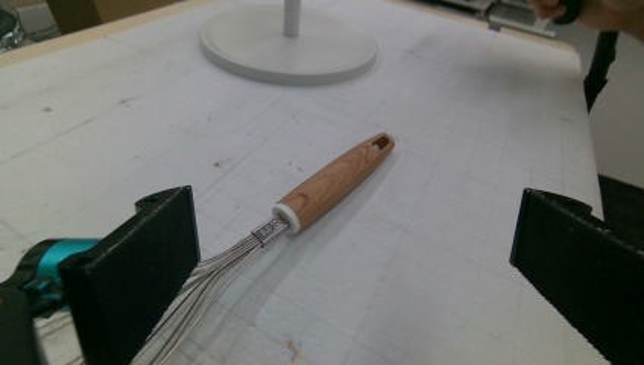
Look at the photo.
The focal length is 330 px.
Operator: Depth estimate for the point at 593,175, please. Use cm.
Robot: approx. 28.5 centimetres
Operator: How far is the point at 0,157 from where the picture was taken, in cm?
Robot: approx. 22.1 centimetres
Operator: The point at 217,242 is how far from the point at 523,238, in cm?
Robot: approx. 15.6 centimetres
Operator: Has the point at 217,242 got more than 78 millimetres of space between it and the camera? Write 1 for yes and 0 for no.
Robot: 1
